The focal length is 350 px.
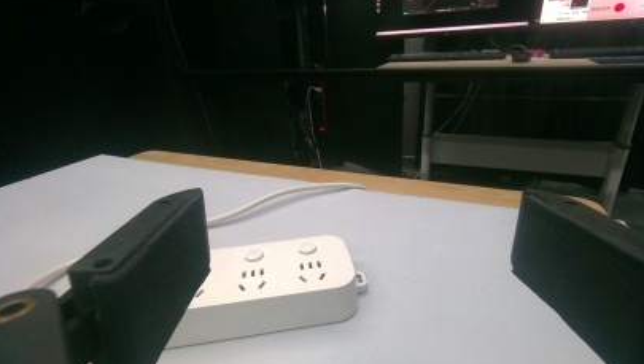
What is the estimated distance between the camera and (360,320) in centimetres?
24.4

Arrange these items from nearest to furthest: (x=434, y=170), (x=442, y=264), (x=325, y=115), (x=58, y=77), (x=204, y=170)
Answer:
(x=442, y=264), (x=204, y=170), (x=58, y=77), (x=434, y=170), (x=325, y=115)

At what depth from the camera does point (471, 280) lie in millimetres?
278

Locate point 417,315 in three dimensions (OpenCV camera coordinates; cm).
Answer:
(6.8, 9.5, 24.6)

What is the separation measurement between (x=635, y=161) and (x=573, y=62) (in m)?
1.129

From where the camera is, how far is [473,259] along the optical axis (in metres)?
0.303

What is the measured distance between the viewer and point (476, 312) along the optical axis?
24.6cm

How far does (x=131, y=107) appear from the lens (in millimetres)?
1235

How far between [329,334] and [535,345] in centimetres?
13.1

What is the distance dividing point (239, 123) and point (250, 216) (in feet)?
4.444

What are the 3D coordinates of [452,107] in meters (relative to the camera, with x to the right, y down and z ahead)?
(0.749, -0.429, 1.981)

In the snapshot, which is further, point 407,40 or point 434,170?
point 434,170

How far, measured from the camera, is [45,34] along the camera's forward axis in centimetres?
95.1

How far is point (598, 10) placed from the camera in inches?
48.91

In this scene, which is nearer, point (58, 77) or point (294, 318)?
point (294, 318)

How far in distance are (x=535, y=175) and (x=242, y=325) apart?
86.46 inches

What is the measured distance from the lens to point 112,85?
115.6 cm

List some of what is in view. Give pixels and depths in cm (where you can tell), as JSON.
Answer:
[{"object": "power strip", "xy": [287, 290], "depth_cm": 23.1}, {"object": "desk", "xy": [523, 65]}]
